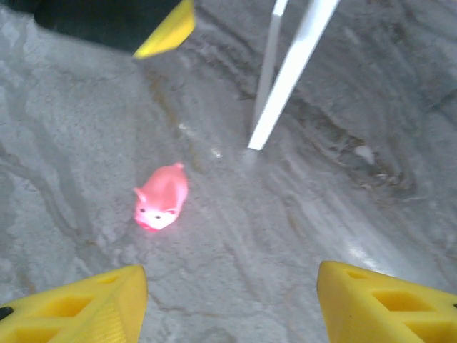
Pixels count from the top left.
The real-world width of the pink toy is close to 34 mm.
